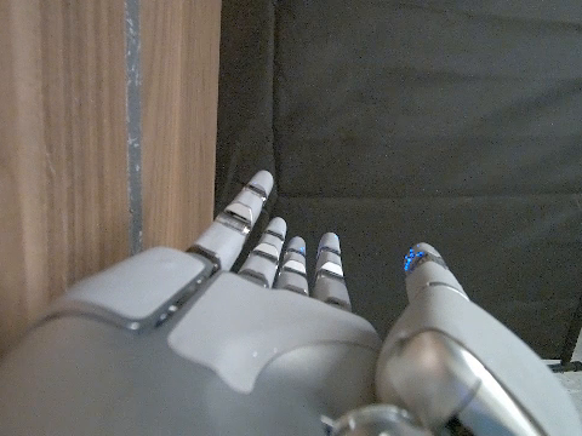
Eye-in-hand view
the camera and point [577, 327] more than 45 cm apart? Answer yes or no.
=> Yes.
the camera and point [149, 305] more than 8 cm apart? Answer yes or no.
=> No.
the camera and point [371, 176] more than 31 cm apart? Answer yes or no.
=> Yes.
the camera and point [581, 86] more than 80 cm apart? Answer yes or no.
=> No.
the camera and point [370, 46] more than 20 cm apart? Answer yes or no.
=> Yes.
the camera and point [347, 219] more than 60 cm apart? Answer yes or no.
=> No.
